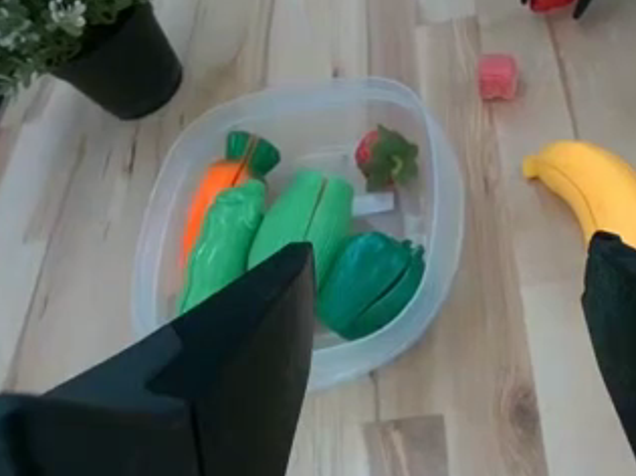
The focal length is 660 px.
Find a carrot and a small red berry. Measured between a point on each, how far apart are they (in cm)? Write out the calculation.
Carrot: pixel (213, 184), depth: about 36.7 cm
Small red berry: pixel (386, 156), depth: about 35.9 cm
Gap across the image: about 9.9 cm
Depth gap = 36.7 - 35.9 = 0.8 cm
Straight-line distance = sqrt(gap across the image^2 + depth gap^2) = sqrt(9.9^2 + 0.8^2) = 9.9 cm
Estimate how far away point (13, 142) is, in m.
0.513
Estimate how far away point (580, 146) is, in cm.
33.7
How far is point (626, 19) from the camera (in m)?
0.411
